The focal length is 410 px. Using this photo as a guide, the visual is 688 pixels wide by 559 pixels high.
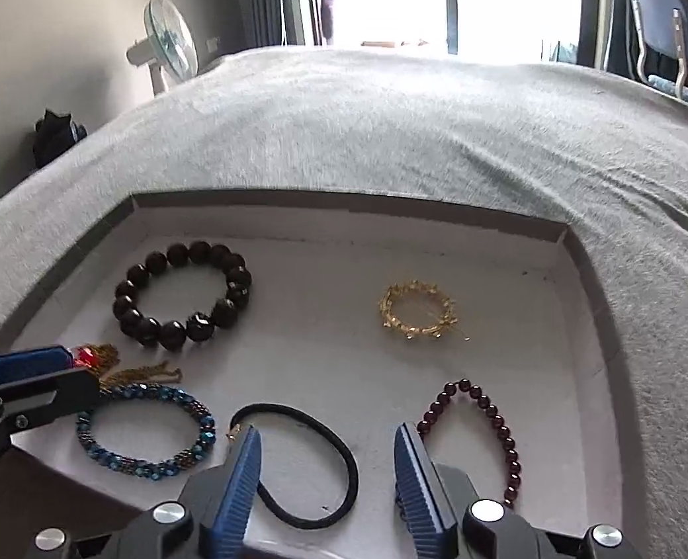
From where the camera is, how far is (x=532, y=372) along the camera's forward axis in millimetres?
174

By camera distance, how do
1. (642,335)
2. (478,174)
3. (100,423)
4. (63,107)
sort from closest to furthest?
(100,423), (642,335), (478,174), (63,107)

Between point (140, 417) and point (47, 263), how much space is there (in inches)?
7.86

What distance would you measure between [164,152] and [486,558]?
18.35 inches

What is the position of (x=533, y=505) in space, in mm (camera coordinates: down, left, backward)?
(83, -75, -126)

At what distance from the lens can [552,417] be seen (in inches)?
6.10

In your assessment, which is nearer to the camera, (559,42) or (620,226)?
(620,226)

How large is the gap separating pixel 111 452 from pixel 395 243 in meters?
0.19

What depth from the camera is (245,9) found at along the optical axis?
2.00 m

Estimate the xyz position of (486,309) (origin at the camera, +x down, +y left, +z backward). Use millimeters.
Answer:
(14, -75, -206)

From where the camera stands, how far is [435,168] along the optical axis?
1.116ft

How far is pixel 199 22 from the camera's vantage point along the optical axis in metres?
1.84

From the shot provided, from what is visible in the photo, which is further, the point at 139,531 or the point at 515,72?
the point at 515,72

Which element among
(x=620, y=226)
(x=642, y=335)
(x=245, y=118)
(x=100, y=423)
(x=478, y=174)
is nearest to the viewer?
(x=100, y=423)

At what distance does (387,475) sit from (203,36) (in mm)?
2419

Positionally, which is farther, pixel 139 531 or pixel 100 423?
pixel 100 423

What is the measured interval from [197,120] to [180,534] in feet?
1.75

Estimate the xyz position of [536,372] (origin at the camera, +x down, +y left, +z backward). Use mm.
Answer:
(41, -92, -174)

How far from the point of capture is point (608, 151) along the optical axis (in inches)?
15.24

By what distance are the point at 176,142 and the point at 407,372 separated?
396mm

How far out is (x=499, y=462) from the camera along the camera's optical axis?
0.466ft

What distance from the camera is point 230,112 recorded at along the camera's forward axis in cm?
50.2

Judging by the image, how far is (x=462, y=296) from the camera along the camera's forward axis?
21.4cm
